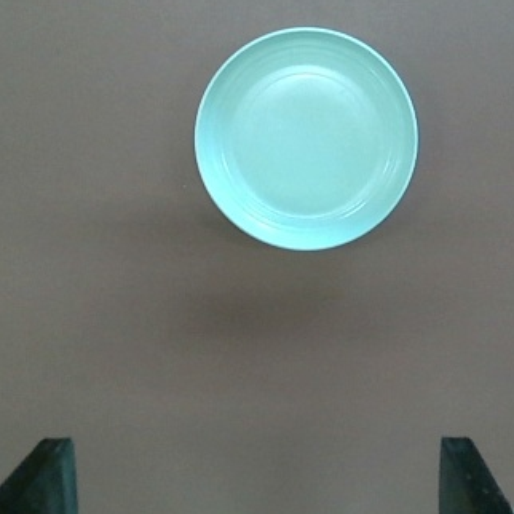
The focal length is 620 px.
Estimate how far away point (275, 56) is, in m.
0.55
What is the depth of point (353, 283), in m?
0.60
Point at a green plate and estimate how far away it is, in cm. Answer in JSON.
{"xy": [305, 126], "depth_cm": 56.6}
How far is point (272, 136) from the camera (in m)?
0.57
